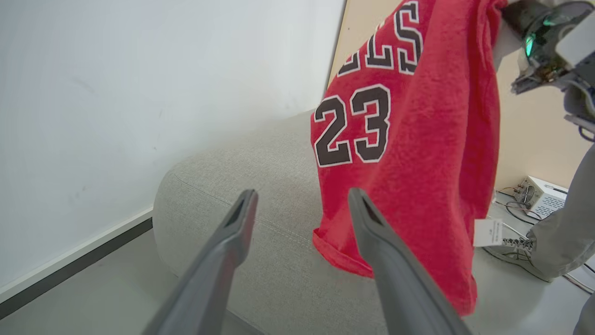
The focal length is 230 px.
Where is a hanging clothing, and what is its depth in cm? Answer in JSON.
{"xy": [409, 163], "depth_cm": 17.1}
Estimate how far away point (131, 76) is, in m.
0.489
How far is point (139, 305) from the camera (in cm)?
48.6
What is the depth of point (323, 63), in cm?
138.6
